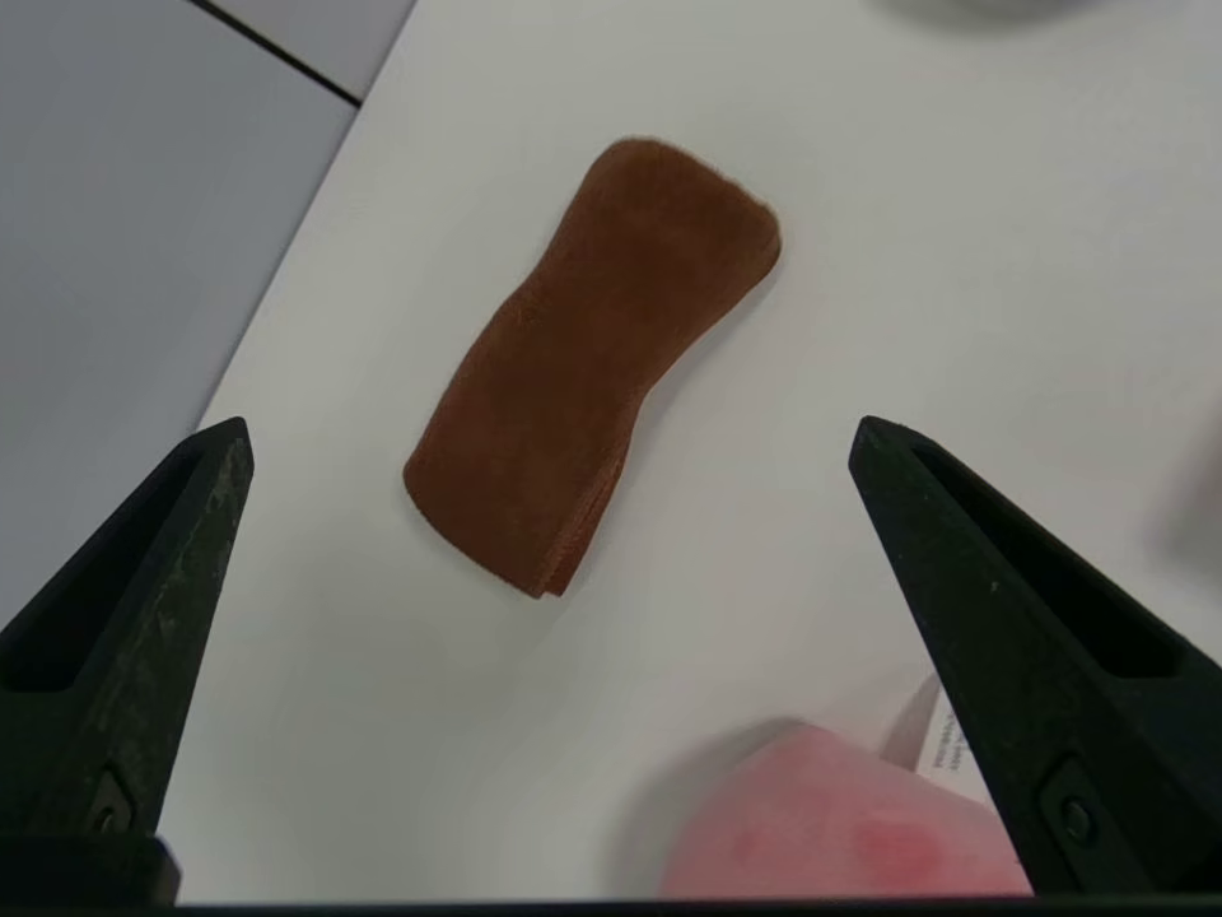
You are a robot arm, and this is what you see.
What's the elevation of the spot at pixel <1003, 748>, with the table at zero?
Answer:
Measured up from the table, the spot at pixel <1003, 748> is at 21.6 centimetres.
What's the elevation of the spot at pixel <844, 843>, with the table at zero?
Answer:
The spot at pixel <844, 843> is 6.0 centimetres above the table.
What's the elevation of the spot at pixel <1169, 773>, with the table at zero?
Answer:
Relative to the table, the height of the spot at pixel <1169, 773> is 23.7 centimetres.
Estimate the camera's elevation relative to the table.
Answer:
The camera is 32.0 centimetres above the table.
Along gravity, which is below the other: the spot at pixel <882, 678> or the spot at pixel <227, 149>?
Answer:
Of the spot at pixel <882, 678> and the spot at pixel <227, 149>, the spot at pixel <882, 678> is lower.
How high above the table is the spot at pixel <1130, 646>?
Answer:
Measured up from the table, the spot at pixel <1130, 646> is at 22.0 centimetres.
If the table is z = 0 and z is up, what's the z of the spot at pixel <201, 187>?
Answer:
The spot at pixel <201, 187> is 7.4 centimetres above the table.
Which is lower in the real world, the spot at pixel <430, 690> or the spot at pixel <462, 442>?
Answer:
Of the spot at pixel <430, 690> and the spot at pixel <462, 442>, the spot at pixel <430, 690> is lower.
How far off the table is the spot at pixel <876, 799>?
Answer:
Measured up from the table, the spot at pixel <876, 799> is at 4.7 centimetres.
